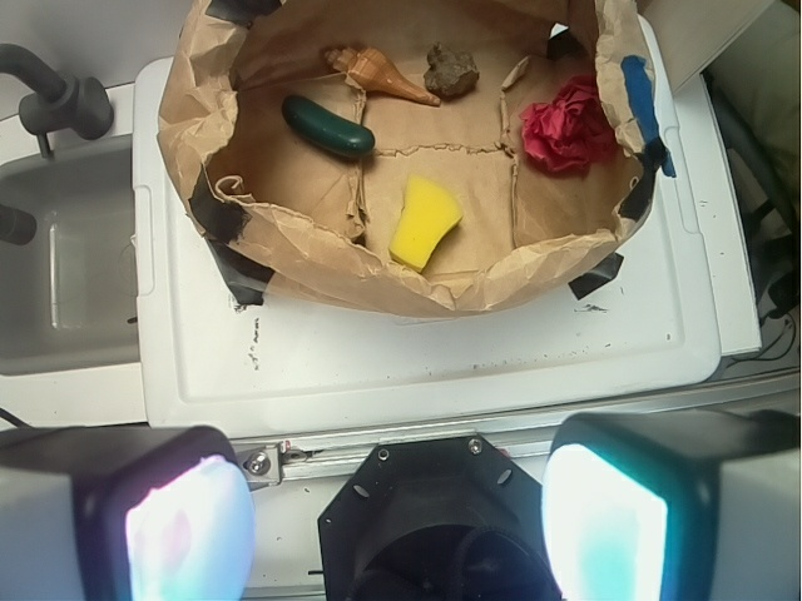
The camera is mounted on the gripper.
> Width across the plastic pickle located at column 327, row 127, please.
Approx. 1 in
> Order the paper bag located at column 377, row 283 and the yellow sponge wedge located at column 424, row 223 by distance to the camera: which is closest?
The paper bag
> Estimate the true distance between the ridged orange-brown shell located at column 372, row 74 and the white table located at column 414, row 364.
Approx. 8 in
